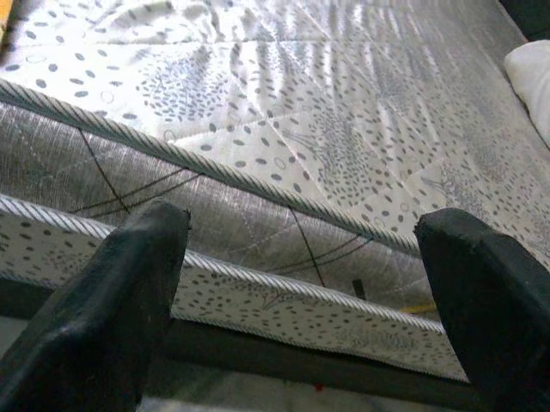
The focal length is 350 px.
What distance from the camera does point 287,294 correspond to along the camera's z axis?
0.975ft

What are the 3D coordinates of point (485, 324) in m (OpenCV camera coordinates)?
(0.044, 0.025, 0.072)

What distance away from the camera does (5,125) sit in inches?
7.87

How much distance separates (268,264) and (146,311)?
20.1 cm

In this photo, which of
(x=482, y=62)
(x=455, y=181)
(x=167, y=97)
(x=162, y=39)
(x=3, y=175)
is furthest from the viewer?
(x=482, y=62)

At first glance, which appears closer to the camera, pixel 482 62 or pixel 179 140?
pixel 179 140

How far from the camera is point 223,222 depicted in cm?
24.4

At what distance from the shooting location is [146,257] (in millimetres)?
69

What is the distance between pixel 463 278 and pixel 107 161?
20.7cm

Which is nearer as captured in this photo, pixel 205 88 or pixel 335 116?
pixel 205 88

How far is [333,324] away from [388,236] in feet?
0.375

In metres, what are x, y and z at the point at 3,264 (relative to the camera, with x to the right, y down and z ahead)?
(-0.233, 0.052, 0.296)

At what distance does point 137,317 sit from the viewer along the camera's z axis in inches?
2.62

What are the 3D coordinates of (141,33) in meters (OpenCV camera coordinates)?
(-0.109, -0.139, 0.283)

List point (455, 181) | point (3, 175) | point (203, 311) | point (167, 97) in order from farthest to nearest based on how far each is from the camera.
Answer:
point (455, 181) → point (203, 311) → point (167, 97) → point (3, 175)

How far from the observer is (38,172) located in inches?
8.39

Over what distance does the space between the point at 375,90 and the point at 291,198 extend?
240mm

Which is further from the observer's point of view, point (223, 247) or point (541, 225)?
point (541, 225)

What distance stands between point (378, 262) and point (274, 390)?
0.415 metres

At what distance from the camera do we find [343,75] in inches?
15.75

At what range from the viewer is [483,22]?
0.998 meters

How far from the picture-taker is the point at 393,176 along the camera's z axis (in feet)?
1.099

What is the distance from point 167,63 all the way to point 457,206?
0.309 metres
